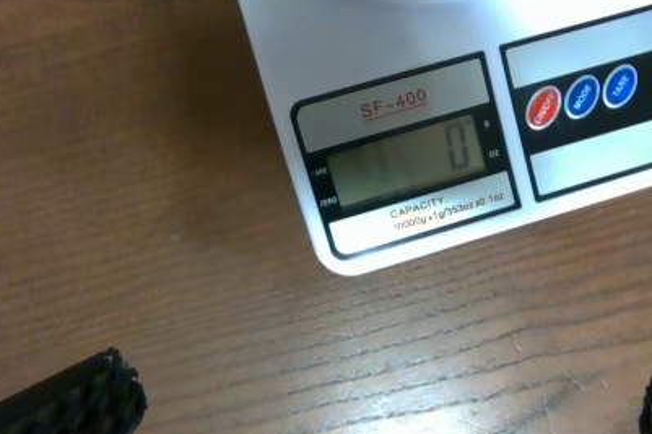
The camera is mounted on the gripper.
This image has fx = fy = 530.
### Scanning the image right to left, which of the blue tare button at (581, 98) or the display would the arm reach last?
The display

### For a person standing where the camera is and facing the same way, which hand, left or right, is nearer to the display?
Right

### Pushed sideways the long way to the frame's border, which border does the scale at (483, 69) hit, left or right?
Left

